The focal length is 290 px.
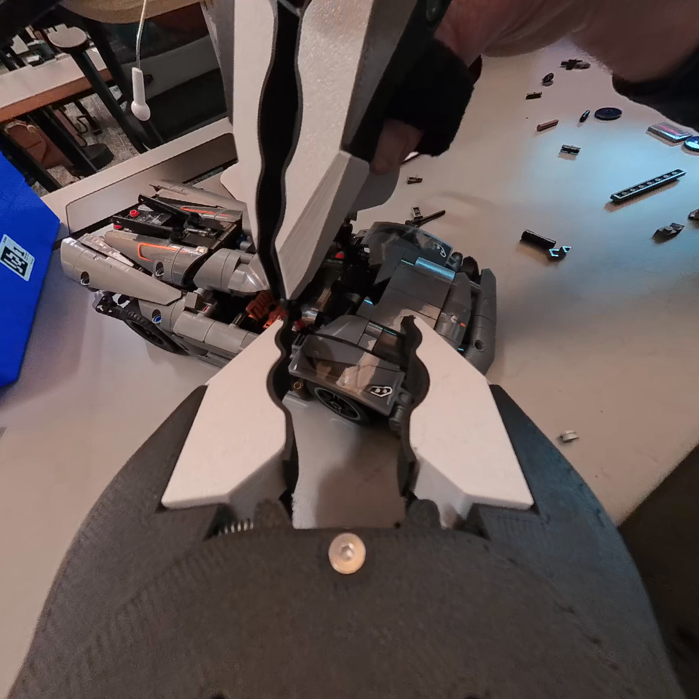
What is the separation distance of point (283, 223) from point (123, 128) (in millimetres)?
1388

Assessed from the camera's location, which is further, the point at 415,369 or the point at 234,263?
the point at 234,263

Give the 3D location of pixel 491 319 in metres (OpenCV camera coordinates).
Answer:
(0.083, -0.018, 0.171)

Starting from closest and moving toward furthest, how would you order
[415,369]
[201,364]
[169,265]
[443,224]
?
1. [415,369]
2. [169,265]
3. [201,364]
4. [443,224]

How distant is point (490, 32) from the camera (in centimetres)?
9.6

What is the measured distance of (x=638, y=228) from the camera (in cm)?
22.4

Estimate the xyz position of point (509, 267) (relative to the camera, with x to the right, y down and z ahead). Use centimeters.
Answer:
(12.2, -6.3, 22.5)

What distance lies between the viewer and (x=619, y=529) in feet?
0.427

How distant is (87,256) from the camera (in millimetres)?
197

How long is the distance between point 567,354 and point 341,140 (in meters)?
0.178

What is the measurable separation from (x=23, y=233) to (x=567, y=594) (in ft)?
1.605

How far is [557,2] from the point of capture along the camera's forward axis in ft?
0.330

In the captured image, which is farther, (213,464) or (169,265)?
(169,265)

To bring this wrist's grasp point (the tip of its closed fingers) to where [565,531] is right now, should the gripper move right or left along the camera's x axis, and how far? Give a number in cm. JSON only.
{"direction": "right", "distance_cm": 4.1}

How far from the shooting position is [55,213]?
400mm

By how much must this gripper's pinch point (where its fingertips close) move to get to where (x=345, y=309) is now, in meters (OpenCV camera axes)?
(-0.002, -0.006, 0.009)

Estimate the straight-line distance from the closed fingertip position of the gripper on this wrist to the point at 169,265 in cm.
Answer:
12.0

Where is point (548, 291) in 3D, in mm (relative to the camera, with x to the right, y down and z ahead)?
(141, -41, 207)

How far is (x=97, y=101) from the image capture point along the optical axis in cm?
294.8

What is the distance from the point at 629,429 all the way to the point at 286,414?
181mm

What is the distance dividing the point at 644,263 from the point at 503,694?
0.900 feet

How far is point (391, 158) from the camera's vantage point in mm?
106

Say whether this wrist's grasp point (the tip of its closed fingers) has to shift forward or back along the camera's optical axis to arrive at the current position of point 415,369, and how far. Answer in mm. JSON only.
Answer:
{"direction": "back", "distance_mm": 50}

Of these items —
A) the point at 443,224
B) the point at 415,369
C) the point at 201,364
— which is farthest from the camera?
the point at 443,224

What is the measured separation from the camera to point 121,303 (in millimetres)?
203

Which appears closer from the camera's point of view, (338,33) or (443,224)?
(338,33)

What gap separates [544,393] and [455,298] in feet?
0.254
